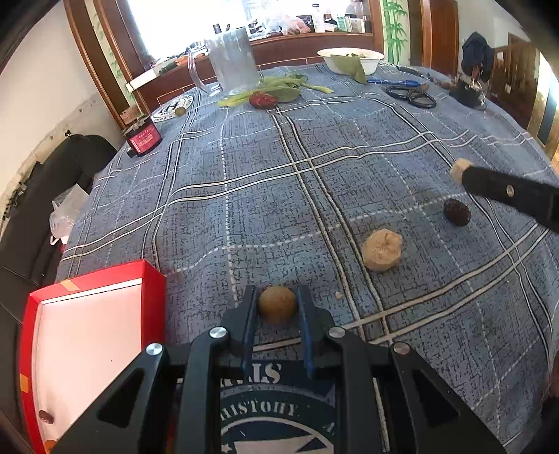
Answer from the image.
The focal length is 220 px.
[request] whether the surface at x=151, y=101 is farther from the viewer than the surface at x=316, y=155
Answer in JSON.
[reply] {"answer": true}
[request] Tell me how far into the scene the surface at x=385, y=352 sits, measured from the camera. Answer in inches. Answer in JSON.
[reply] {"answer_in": 2.6}
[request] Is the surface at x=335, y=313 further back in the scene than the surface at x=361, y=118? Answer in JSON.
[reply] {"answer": false}
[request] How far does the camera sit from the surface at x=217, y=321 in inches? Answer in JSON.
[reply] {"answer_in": 4.8}
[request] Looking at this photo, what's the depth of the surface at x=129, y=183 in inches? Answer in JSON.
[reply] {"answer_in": 10.0}
